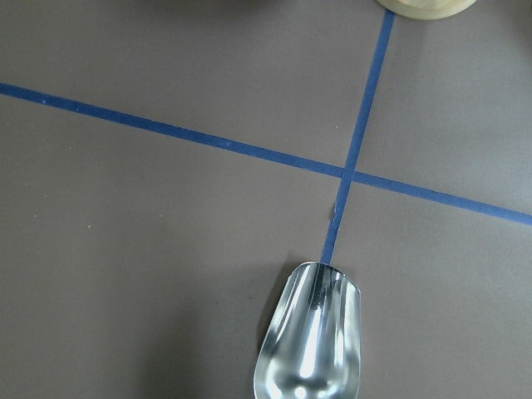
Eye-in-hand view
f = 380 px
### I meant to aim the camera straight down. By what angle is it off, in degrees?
5

